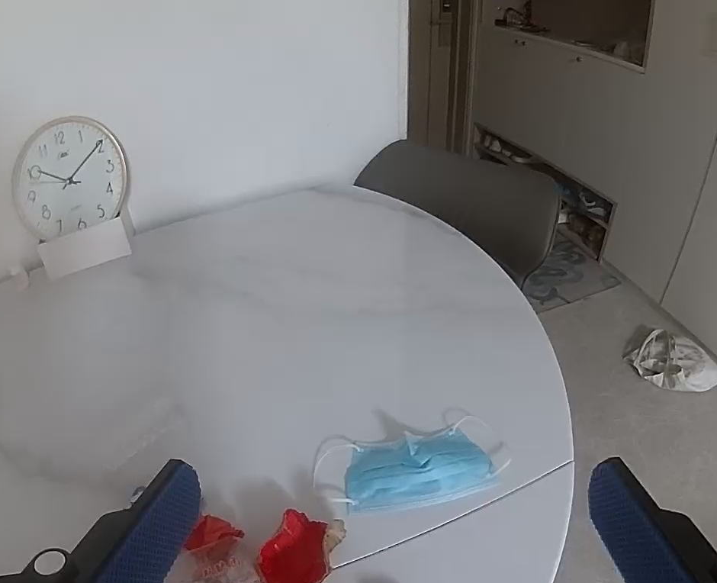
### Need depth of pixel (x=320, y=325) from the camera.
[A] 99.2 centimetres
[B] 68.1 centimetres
[B]

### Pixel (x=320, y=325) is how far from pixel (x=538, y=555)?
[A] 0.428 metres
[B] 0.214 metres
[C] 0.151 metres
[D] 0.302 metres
[A]

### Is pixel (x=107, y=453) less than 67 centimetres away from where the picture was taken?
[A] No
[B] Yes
[B]

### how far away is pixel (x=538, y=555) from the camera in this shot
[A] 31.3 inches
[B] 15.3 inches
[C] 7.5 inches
[B]

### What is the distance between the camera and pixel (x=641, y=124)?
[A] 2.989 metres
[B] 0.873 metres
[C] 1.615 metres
[C]

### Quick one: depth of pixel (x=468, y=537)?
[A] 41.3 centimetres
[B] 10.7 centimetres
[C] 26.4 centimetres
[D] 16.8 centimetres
[A]

